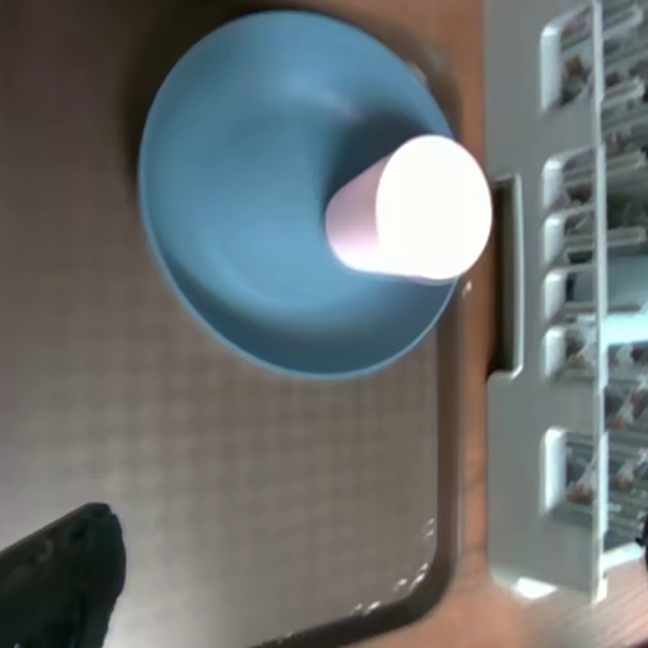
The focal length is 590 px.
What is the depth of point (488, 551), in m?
0.454
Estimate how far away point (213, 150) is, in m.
0.335
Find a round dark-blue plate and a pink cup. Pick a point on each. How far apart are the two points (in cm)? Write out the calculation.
Round dark-blue plate: at (290, 101), depth ≈ 35.6 cm
Pink cup: at (409, 213), depth ≈ 30.7 cm
Offset across the image ≈ 10.5 cm
Depth offset = 35.6 - 30.7 = 4.9 cm
Straight-line distance = √(offset across the image² + depth offset²) = √(10.5² + 4.9²) = 11.6 cm
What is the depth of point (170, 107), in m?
0.291
